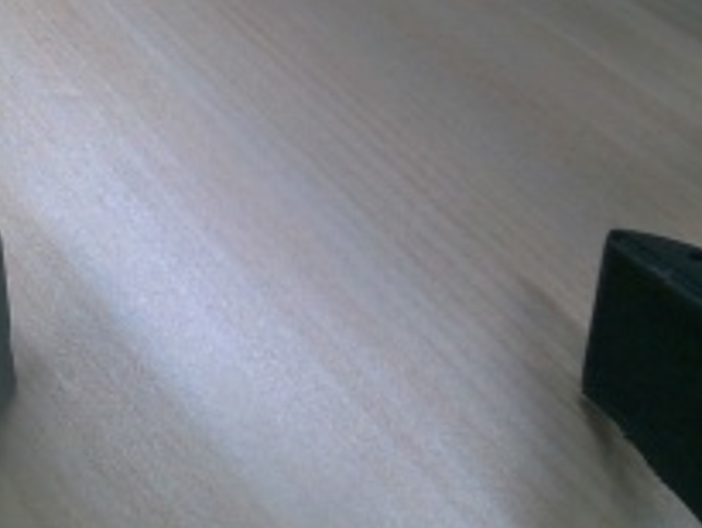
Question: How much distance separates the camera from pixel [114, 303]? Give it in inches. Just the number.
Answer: 4.1

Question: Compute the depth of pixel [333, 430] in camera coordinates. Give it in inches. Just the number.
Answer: 4.0

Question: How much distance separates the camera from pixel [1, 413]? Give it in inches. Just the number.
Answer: 3.7

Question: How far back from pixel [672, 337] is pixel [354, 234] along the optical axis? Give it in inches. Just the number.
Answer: 1.3

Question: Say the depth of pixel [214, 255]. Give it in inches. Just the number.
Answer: 4.3

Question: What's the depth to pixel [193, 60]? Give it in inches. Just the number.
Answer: 5.0

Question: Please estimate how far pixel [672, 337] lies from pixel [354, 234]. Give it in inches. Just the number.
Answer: 1.9

